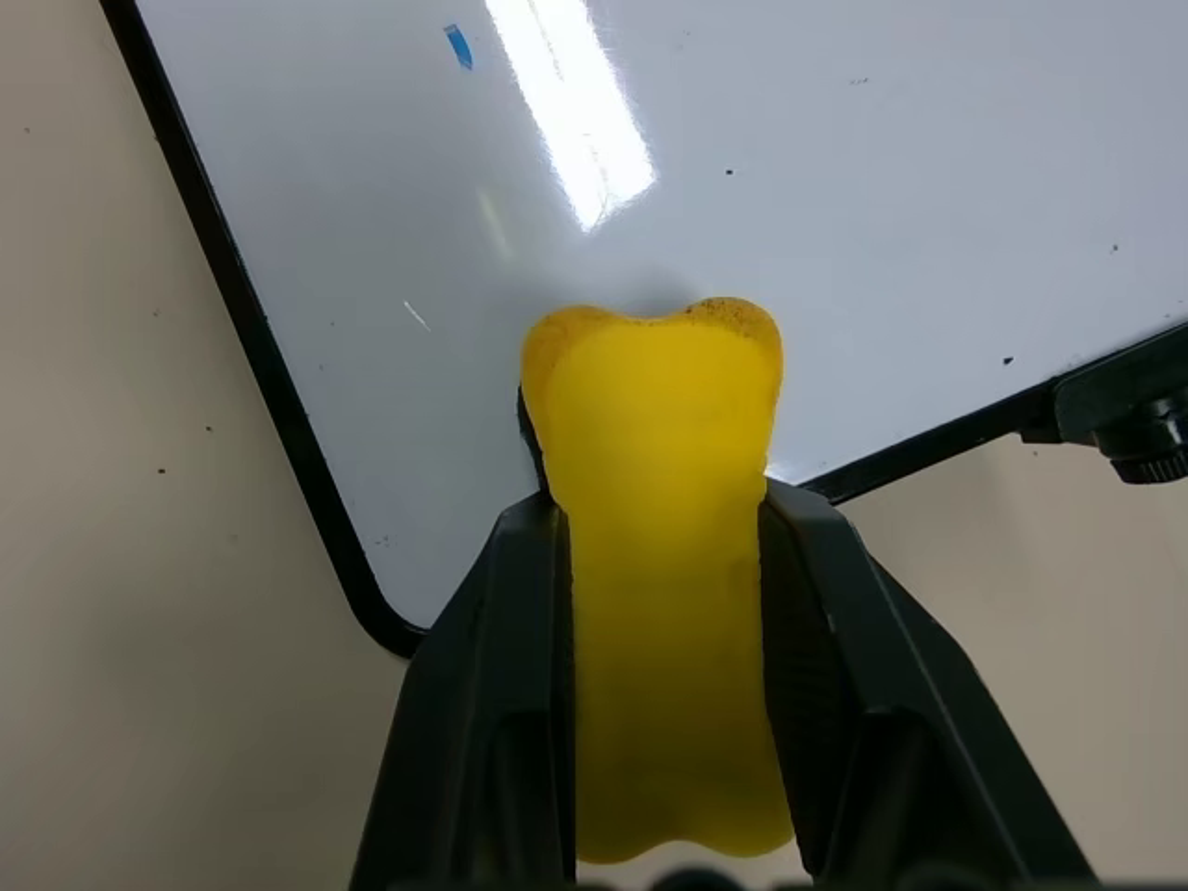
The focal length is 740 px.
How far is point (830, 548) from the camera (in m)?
0.08
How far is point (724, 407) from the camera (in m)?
0.09
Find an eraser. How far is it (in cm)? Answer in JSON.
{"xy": [654, 541], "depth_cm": 8.5}
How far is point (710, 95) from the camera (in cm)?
10.6
